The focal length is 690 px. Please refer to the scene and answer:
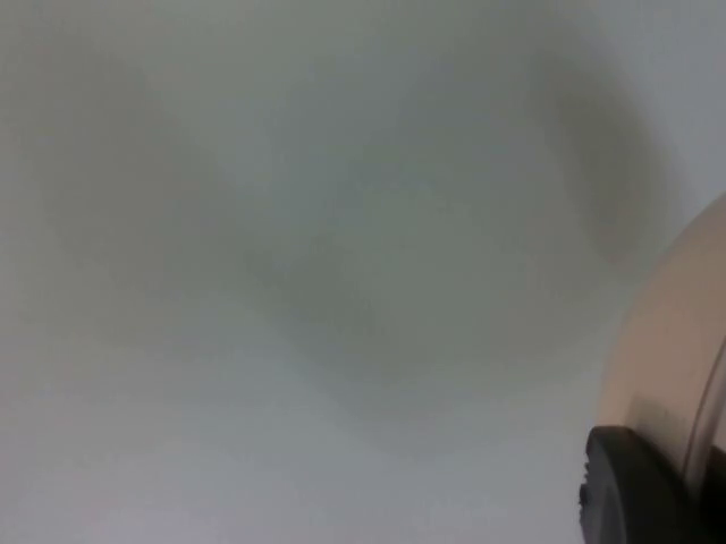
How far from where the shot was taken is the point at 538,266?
0.262 metres

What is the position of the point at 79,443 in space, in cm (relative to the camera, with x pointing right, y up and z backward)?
(-10.6, -5.9, -25.9)

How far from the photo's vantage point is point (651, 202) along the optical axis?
263 mm

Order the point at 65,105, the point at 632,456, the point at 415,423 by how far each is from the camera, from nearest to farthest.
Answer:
the point at 632,456, the point at 65,105, the point at 415,423

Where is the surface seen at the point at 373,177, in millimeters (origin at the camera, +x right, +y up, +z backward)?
(2, 39, -253)

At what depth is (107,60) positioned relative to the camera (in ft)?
0.790

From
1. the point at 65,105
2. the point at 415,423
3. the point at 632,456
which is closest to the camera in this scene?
the point at 632,456

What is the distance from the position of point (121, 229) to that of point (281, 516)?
0.123m

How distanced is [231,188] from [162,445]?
99 millimetres

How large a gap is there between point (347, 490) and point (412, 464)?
2.7cm

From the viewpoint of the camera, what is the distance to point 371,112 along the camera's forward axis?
0.250 metres

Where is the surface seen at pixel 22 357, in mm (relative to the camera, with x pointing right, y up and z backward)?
(-124, -26, -253)

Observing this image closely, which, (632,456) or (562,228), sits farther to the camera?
(562,228)

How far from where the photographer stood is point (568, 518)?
27.9 centimetres

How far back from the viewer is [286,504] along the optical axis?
0.268 m

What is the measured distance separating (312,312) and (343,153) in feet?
0.195

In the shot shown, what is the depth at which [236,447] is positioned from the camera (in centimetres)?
26.4

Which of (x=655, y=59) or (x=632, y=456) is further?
(x=655, y=59)

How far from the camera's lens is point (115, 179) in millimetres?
247

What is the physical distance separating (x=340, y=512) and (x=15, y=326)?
0.454 feet

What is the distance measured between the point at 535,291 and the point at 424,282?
0.141 ft

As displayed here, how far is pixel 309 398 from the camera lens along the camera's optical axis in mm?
263
